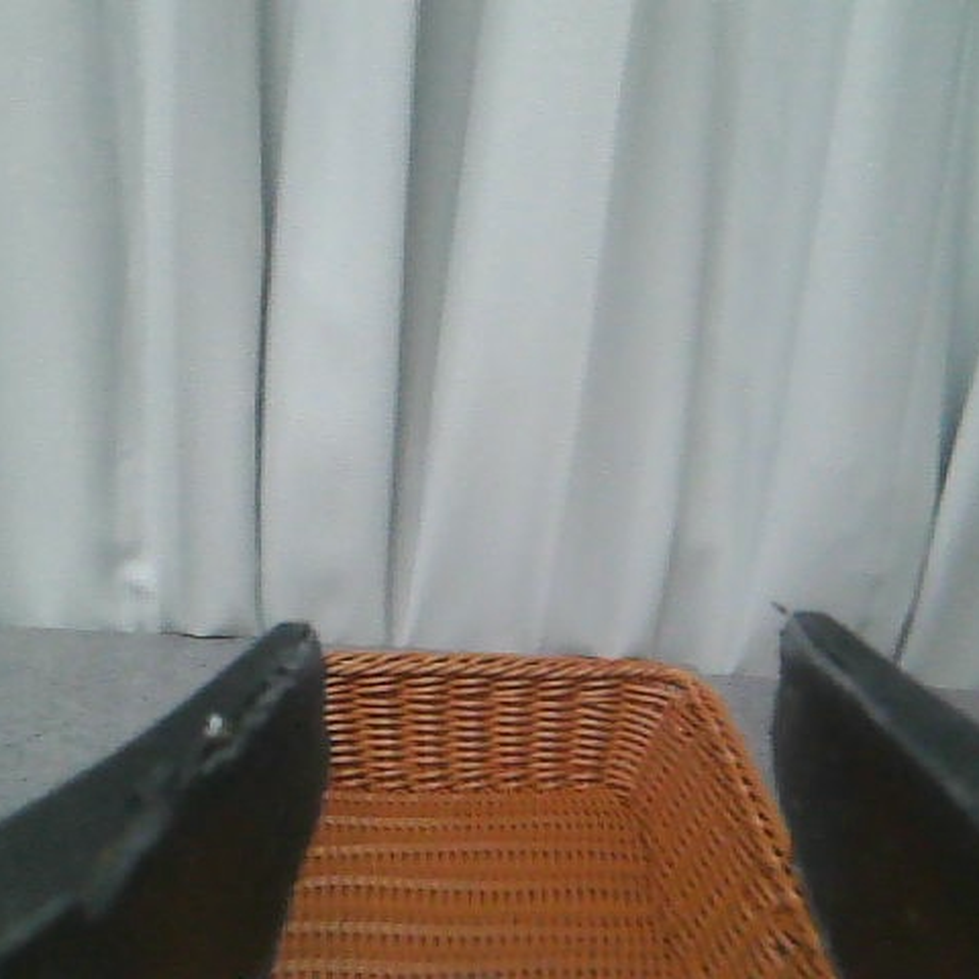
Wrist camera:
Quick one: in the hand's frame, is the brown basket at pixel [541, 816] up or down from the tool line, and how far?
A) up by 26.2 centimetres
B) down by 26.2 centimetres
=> B) down by 26.2 centimetres
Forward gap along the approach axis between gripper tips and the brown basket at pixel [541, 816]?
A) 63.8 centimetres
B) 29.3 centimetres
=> B) 29.3 centimetres
